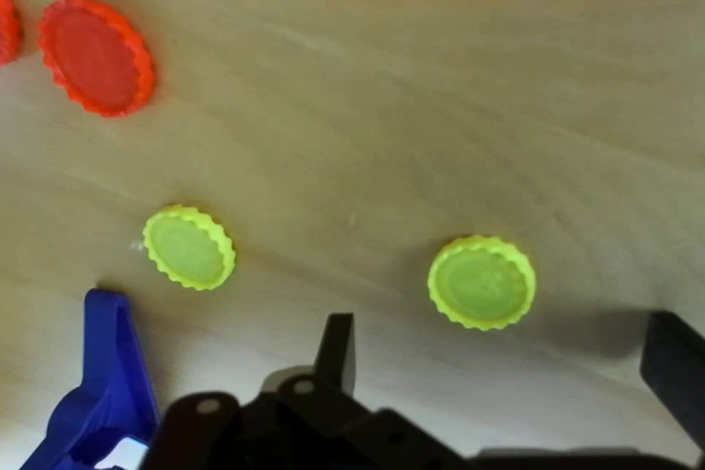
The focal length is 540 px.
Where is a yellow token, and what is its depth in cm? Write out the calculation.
Location: (482, 276)
Opposite edges: (434, 261), (531, 304)
Size in pixels = sqrt((531 - 434)^2 + (304 - 261)^2) = 106 px
Physical size ≈ 3.2 cm
Depth = focal length * physical size / size in pixels = 540 * 3.2 / 106 = 16.3 cm
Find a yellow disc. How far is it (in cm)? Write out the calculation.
Location: (187, 244)
Opposite edges: (154, 214), (225, 280)
Size in pixels = sqrt((225 - 154)^2 + (280 - 214)^2) = 97 px
Physical size ≈ 3.2 cm
Depth = focal length * physical size / size in pixels = 540 * 3.2 / 97 = 17.8 cm
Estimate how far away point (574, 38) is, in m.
0.122
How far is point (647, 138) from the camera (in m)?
0.131
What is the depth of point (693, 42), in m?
0.117
